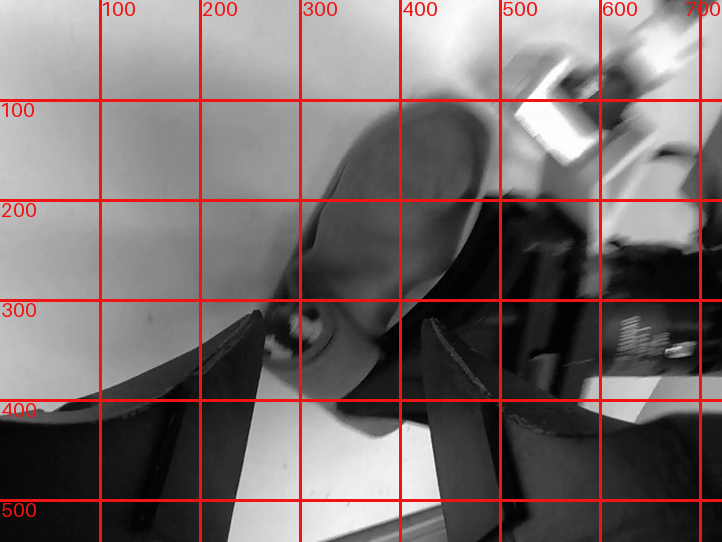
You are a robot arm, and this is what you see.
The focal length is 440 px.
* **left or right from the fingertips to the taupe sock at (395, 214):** Right
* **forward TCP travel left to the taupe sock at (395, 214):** 7 centimetres
